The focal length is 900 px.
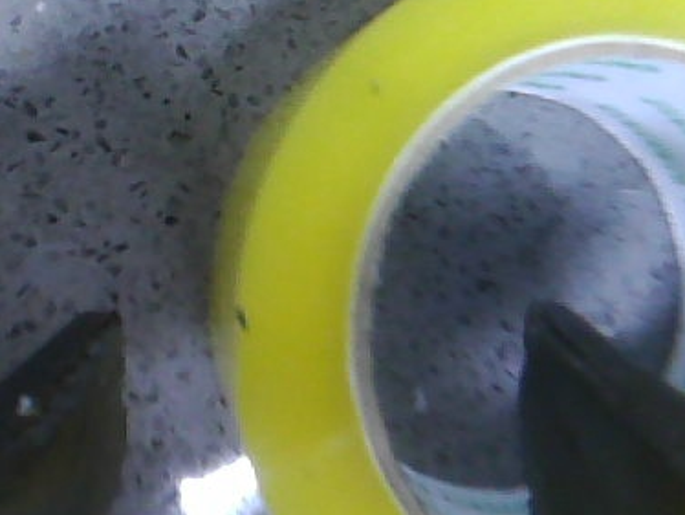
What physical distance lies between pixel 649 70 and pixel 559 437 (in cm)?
6.0

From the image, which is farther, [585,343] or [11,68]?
[11,68]

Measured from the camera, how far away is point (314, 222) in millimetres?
118

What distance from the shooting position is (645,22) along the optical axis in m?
0.125

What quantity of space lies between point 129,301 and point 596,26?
0.085 meters

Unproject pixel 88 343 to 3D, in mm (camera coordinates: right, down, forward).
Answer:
(-28, 9, 101)

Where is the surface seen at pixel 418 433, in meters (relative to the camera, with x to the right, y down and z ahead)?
(0.013, 0.031, 0.164)

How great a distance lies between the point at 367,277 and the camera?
11.9cm

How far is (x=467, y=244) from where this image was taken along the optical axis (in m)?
0.164

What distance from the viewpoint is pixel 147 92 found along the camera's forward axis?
0.488 ft

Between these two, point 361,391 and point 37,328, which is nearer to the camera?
point 361,391

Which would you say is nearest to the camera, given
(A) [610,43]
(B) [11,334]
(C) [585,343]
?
(C) [585,343]

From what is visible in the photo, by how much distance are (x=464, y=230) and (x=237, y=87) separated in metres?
0.048

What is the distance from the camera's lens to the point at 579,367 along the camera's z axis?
0.320 ft

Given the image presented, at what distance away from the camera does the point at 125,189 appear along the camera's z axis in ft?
0.490

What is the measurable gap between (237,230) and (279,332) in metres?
0.018

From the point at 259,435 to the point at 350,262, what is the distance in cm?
2.5

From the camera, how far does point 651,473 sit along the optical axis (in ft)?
0.265

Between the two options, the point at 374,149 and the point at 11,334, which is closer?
the point at 374,149

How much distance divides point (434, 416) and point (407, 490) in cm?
4.5

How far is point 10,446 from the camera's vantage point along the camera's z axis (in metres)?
0.080

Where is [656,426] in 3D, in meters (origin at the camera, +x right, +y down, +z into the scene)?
(0.028, 0.015, 0.085)

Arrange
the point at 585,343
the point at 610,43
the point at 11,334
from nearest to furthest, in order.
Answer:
the point at 585,343
the point at 610,43
the point at 11,334
